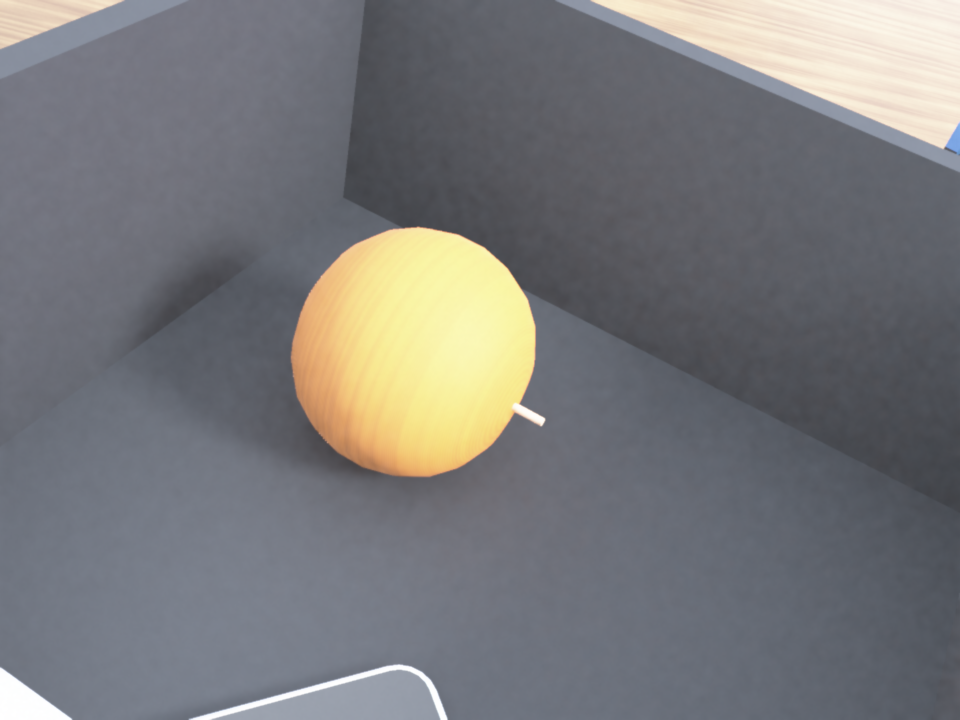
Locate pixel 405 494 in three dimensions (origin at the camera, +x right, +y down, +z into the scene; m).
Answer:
(-0.024, 0.043, 0.321)

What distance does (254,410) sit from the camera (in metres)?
0.334

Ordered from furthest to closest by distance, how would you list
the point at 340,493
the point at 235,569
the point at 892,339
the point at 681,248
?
the point at 681,248, the point at 892,339, the point at 340,493, the point at 235,569

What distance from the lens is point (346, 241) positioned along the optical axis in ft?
1.338

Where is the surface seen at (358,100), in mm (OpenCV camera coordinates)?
(-48, -103, 396)

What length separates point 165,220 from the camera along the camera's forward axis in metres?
0.325

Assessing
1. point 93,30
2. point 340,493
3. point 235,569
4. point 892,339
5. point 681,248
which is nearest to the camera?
point 93,30

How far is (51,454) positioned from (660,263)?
8.53 inches

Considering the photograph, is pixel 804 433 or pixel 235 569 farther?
pixel 804 433

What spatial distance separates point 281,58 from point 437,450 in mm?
149

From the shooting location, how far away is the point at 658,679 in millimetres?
290

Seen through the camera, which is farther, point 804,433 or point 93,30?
point 804,433

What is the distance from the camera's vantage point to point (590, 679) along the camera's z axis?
0.286 meters

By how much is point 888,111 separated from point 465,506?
16.53 inches

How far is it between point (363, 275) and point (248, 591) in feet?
0.315

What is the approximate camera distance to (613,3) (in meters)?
0.636

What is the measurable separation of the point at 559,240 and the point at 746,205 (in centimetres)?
7.6

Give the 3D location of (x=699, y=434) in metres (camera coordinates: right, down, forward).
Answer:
(0.080, 0.027, 0.366)

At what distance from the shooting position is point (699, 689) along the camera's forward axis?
0.952ft

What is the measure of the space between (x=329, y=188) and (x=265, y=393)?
111mm

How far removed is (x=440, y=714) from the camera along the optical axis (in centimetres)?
26.1

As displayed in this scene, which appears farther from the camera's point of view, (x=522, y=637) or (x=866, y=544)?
(x=866, y=544)

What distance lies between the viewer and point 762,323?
1.180 ft
